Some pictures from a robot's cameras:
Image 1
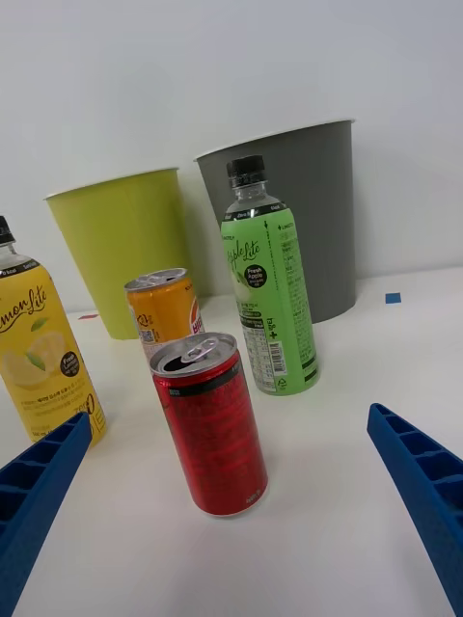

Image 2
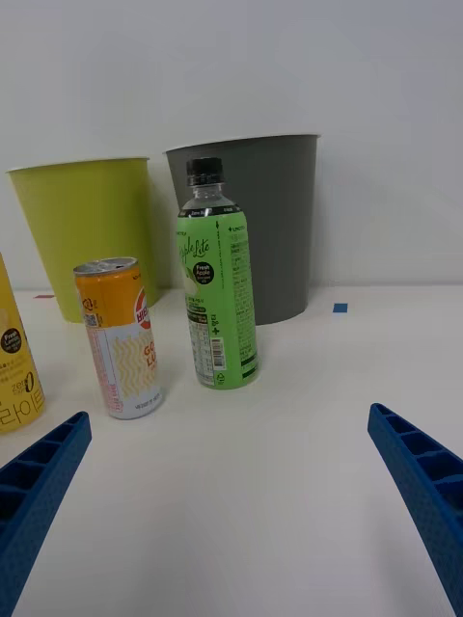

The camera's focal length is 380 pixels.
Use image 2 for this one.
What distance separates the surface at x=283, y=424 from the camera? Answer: The surface at x=283, y=424 is at a depth of 0.305m.
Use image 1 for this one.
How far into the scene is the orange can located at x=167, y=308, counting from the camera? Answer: Seen from the camera, the orange can located at x=167, y=308 lies at a depth of 0.284m.
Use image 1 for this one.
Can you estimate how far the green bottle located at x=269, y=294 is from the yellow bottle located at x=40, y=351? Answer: The actual distance between the yellow bottle located at x=40, y=351 and the green bottle located at x=269, y=294 is close to 0.188m.
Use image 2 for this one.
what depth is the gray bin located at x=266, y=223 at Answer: Looking through the camera, the gray bin located at x=266, y=223 is about 0.453m away.
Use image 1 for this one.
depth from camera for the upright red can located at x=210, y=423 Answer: The camera sees the upright red can located at x=210, y=423 at a depth of 0.208m.
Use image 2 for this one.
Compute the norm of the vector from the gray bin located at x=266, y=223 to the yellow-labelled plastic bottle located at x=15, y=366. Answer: From the gray bin located at x=266, y=223 to the yellow-labelled plastic bottle located at x=15, y=366 it is 0.304m.
